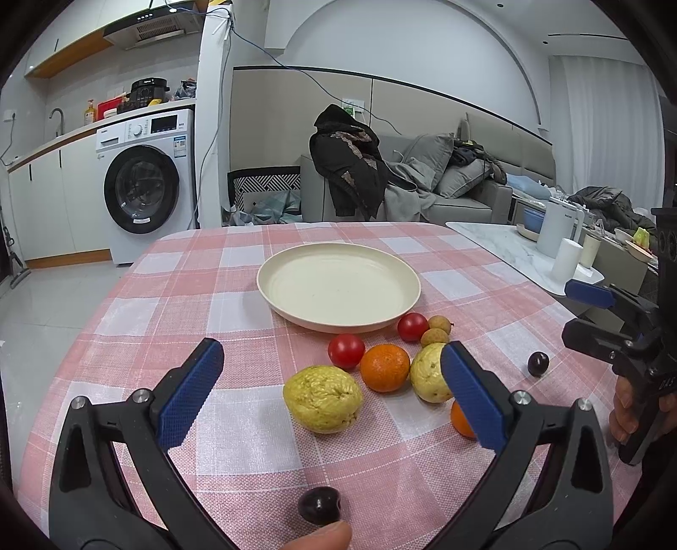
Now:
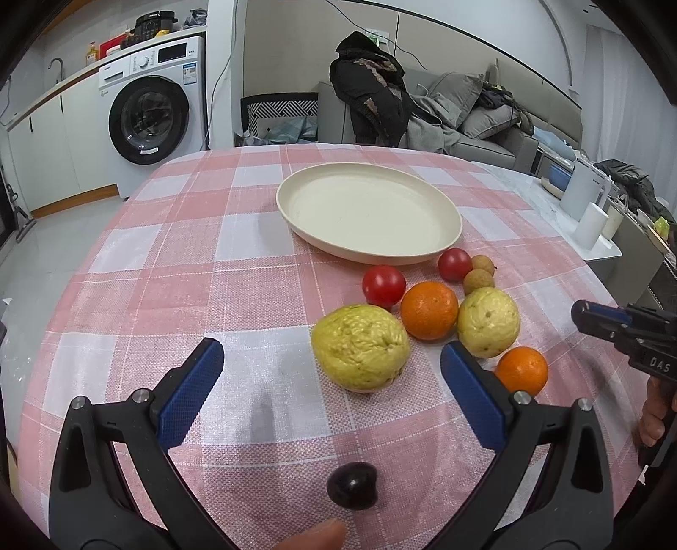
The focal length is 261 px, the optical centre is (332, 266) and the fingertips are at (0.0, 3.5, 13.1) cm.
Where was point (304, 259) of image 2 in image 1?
[281, 331]
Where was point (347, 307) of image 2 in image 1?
[310, 367]
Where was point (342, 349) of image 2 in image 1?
[304, 398]
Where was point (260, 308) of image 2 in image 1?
[245, 371]
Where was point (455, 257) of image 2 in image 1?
[411, 321]
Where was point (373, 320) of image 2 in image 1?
[328, 376]
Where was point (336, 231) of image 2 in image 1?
[307, 307]
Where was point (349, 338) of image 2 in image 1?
[309, 390]
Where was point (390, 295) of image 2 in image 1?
[351, 358]
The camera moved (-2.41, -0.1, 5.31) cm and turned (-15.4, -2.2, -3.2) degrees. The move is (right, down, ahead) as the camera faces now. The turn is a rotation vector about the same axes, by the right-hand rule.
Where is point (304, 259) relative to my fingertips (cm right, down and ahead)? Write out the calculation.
Same point in image 1: (281, 331)
Lens distortion: too large to triangulate
Depth by eye ≈ 28.4 cm
Right of the camera = (x − centre x) × depth ÷ focal length = (304 − 332) × 28.4 ÷ 261 = -3.0 cm
Down from the camera = (y − centre y) × depth ÷ focal length = (259 − 266) × 28.4 ÷ 261 = -0.8 cm
Offset = (right, down, depth) − fingertips = (-3.0, -0.8, 28.4) − (0.0, 3.5, 13.1) = (-3.0, -4.3, 15.3) cm
Between the fingers? no
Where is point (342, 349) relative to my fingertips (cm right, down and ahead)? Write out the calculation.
Same point in image 1: (304, 398)
Lens distortion: too large to triangulate
Depth by eye ≈ 15.7 cm
Right of the camera ≈ 0.7 cm
Down from the camera ≈ 5.2 cm
Offset = (right, down, depth) − fingertips = (0.7, 5.2, 15.7) − (0.0, 3.5, 13.1) = (0.7, 1.7, 2.6) cm
Between the fingers? no
